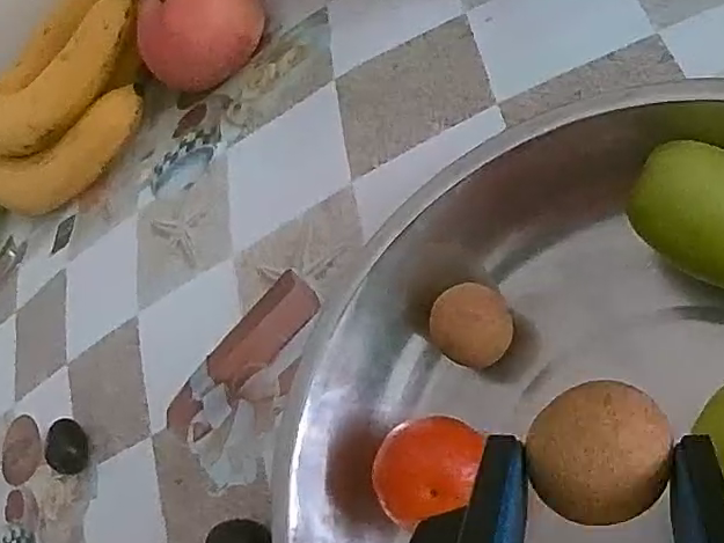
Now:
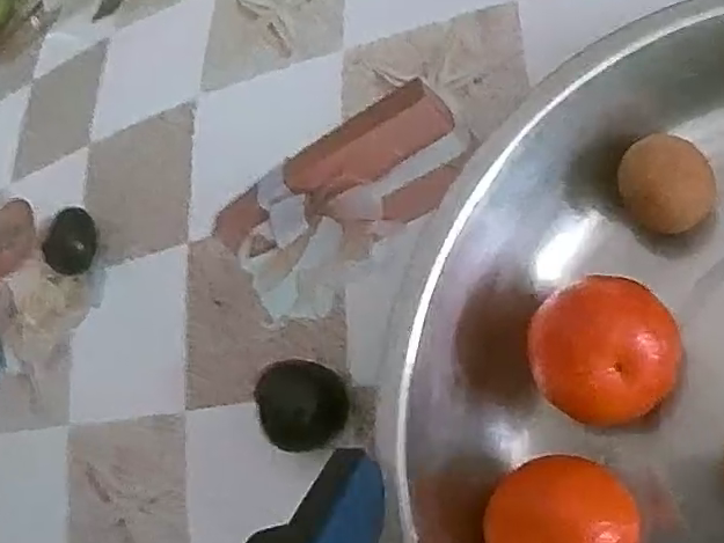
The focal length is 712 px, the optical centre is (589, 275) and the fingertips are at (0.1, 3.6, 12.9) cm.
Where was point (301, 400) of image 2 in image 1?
out of view
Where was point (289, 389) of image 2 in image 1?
out of view
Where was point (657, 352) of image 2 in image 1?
[468, 473]
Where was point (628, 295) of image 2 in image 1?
[439, 430]
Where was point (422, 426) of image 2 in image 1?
out of view
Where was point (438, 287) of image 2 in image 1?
[303, 448]
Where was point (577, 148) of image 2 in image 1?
[397, 307]
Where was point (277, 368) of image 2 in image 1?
[219, 528]
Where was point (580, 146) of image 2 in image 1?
[400, 305]
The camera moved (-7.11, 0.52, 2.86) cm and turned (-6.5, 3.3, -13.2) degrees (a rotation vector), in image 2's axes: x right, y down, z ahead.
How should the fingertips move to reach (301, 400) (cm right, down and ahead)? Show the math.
Same point in image 1: out of view, so can't triangulate
Depth ≈ 18.4 cm
Right of the camera ≈ -8.0 cm
Down from the camera ≈ 3.5 cm
Offset = (right, down, depth) - fingertips = (-8.0, 3.5, 18.4) - (0.1, 3.6, 12.9) = (-8.1, -0.1, 5.5) cm
If I closed now, would that point be between the fingertips? no
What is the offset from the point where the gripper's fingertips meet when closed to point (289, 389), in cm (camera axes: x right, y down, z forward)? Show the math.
Same point in image 1: out of view, so can't triangulate
Depth ≈ 18.4 cm
Right of the camera ≈ -8.4 cm
Down from the camera ≈ 3.2 cm
Offset = (right, down, depth) - fingertips = (-8.4, 3.2, 18.4) - (0.1, 3.6, 12.9) = (-8.5, -0.4, 5.5) cm
If I closed now, would that point be between the fingertips? no
